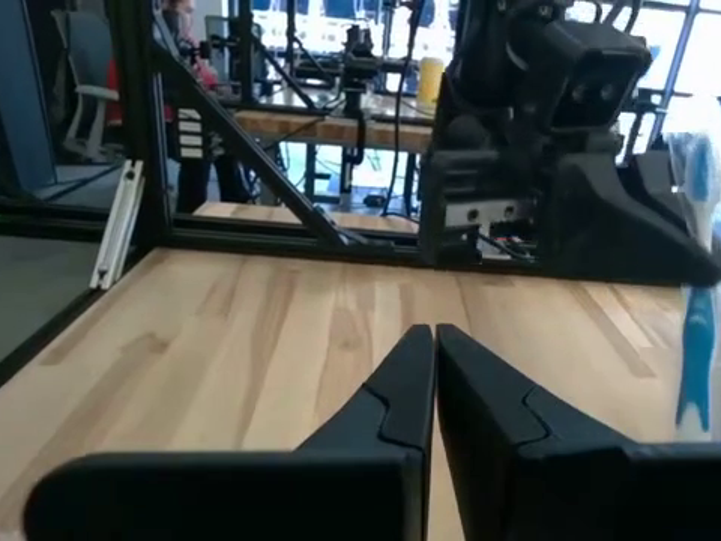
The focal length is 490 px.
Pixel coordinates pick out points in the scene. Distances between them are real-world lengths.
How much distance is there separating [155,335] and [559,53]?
389 millimetres

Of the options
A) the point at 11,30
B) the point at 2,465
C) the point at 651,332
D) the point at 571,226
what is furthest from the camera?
the point at 11,30

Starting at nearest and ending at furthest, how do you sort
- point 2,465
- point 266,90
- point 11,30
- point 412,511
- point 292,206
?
point 412,511 → point 2,465 → point 292,206 → point 266,90 → point 11,30

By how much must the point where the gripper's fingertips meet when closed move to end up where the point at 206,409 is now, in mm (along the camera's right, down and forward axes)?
(-130, 84, 259)

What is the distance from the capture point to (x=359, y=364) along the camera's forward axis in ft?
1.401

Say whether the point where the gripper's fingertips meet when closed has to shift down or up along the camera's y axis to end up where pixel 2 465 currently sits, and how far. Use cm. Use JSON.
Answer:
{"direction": "down", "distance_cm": 10.1}

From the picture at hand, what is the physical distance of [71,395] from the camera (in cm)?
37.1

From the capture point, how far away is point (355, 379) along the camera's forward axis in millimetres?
410

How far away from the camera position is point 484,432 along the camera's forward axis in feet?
0.228

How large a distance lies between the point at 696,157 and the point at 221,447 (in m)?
0.318

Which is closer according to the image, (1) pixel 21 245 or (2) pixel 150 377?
(2) pixel 150 377

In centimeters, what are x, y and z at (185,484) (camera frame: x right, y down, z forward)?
(-1.2, 1.5, 3.5)

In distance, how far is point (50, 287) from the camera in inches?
20.01

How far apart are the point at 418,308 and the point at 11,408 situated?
349 mm

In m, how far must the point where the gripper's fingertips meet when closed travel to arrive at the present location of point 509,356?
0.366

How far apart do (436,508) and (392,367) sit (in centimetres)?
25.9

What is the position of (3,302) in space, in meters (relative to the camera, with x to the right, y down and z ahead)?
(-0.332, 0.030, 0.478)

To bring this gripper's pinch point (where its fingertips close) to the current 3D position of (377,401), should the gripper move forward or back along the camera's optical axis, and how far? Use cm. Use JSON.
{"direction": "back", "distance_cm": 3.8}

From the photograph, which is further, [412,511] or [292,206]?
[292,206]

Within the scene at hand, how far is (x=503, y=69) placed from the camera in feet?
0.739

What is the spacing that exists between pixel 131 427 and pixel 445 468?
21.7 centimetres

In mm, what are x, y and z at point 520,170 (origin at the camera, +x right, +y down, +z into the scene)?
(79, -49, 236)

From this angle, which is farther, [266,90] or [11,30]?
[11,30]

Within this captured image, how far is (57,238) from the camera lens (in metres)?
0.610

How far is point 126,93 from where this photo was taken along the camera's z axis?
1.747 ft

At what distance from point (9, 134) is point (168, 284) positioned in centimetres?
307.2

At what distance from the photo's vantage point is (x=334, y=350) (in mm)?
443
